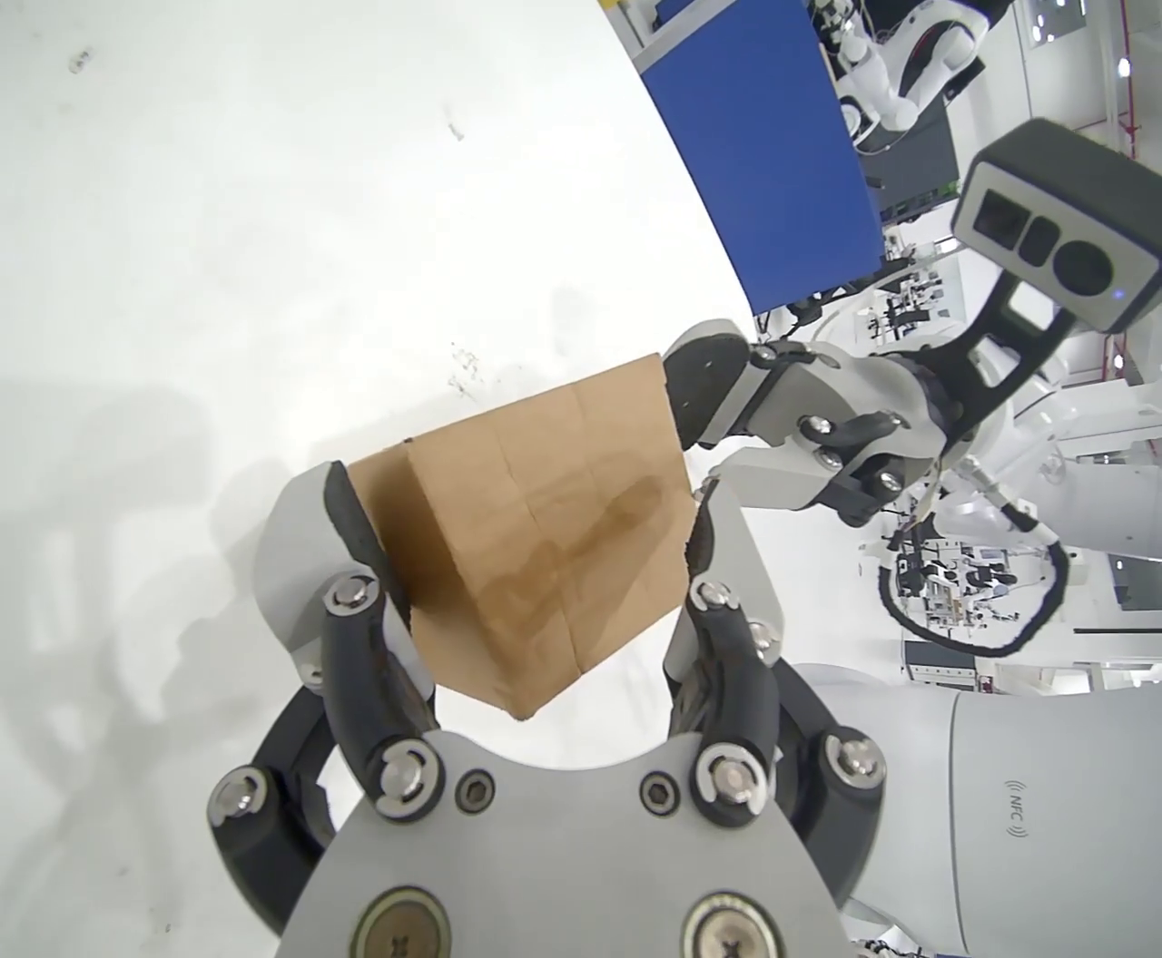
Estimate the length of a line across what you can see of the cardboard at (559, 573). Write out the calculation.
Actual size ≈ 8.0 cm
Endpoints: (501, 407), (592, 667)
Size in pixels = √((592 − 501)² + (667 − 407)²) = 275 px
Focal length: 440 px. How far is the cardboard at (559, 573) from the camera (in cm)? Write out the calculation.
Depth = focal length × actual size ÷ size in pixels = 440 × 8.0 ÷ 275 = 12.8 cm
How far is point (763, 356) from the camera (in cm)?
17.0
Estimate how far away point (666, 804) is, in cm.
5.8
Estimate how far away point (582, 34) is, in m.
0.33
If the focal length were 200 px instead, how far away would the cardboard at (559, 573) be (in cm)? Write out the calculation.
Depth = focal length × actual size ÷ size in pixels = 200 × 8.0 ÷ 275 = 5.8 cm
